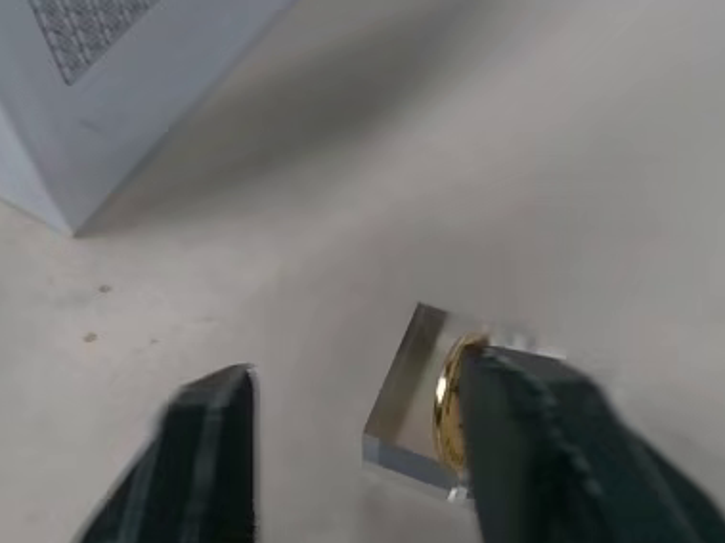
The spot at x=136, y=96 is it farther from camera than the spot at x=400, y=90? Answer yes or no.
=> no
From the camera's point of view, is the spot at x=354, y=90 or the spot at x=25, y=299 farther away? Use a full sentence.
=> Between the spot at x=354, y=90 and the spot at x=25, y=299, the one that lies farther from the camera is the spot at x=354, y=90.
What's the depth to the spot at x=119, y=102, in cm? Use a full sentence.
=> The spot at x=119, y=102 is at a depth of 15.4 cm.
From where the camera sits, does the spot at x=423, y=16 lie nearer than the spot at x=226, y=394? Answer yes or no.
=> no
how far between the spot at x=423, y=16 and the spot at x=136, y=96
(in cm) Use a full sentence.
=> The spot at x=423, y=16 and the spot at x=136, y=96 sit about 8.2 cm from each other.
